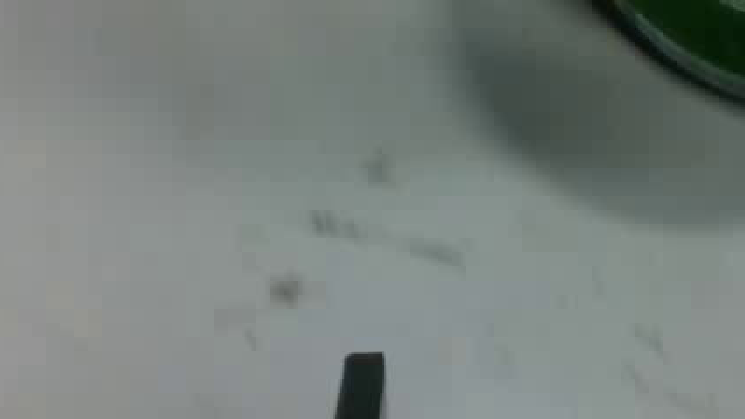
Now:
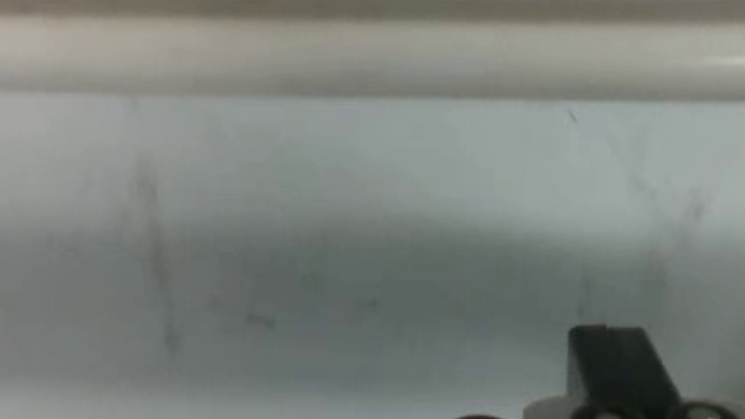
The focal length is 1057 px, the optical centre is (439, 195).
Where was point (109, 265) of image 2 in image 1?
out of view
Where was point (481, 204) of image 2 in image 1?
out of view
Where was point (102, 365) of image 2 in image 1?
out of view
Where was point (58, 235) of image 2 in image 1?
out of view
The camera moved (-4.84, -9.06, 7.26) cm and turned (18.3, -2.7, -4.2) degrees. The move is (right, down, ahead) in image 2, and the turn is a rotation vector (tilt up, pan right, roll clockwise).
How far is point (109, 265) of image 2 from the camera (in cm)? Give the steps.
Match in image 1: out of view, so can't triangulate
Estimated depth ≈ 29.3 cm
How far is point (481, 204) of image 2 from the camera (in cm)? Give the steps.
Match in image 1: out of view, so can't triangulate
Estimated depth ≈ 29.4 cm
